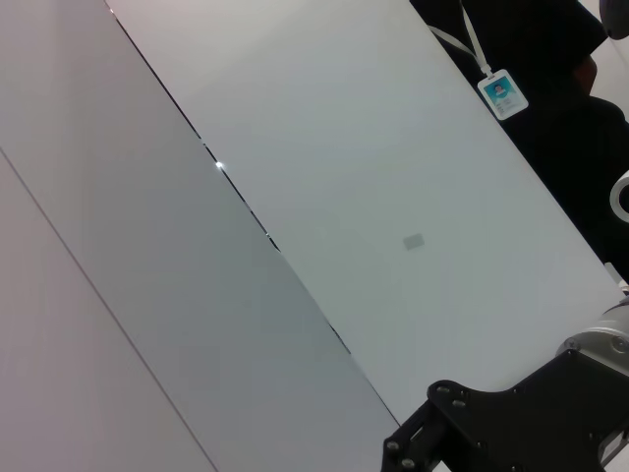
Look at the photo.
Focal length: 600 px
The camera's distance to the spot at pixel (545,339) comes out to 903 mm.
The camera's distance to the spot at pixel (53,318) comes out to 584 mm.
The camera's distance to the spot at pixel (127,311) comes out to 665 mm.
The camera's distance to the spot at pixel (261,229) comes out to 1015 mm.
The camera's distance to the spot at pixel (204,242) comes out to 859 mm.
